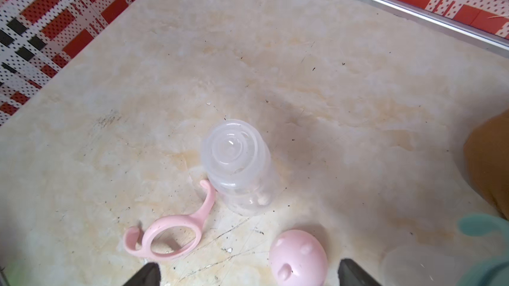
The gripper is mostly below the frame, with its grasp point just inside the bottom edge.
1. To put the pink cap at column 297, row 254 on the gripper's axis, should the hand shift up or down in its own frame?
down
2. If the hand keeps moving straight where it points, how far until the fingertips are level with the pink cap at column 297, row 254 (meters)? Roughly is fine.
0.09
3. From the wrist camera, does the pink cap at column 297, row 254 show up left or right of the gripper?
right
